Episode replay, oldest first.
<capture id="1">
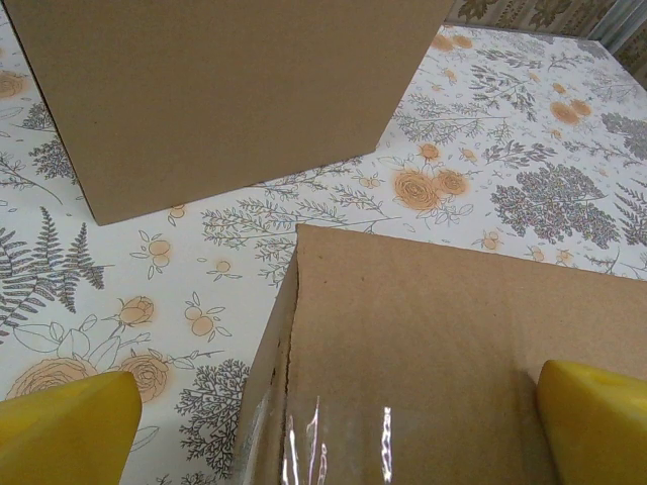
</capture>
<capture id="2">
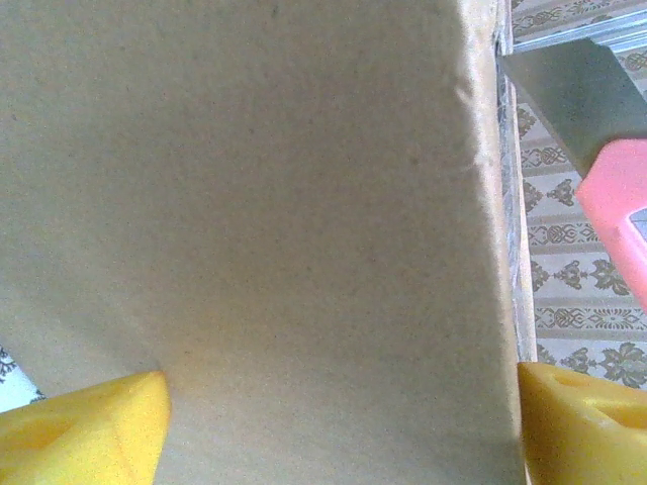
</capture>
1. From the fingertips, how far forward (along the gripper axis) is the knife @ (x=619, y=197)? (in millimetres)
17 mm
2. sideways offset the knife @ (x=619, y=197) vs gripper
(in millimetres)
right 66 mm
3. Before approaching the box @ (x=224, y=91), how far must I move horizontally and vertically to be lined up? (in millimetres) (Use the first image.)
left 58 mm / up 53 mm
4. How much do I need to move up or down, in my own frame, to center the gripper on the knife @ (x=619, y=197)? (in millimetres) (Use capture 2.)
up 42 mm
